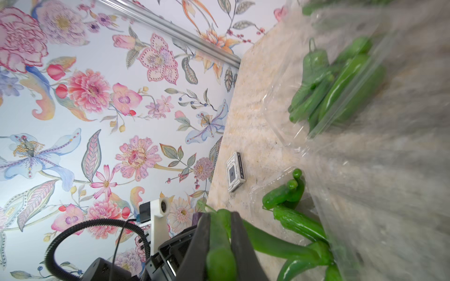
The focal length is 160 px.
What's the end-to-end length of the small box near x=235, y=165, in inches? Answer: 3.6 in
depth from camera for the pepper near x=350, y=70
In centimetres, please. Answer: 18.3 cm
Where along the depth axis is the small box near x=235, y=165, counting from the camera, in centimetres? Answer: 43.0 cm
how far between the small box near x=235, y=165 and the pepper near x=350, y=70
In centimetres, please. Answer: 30.8 cm
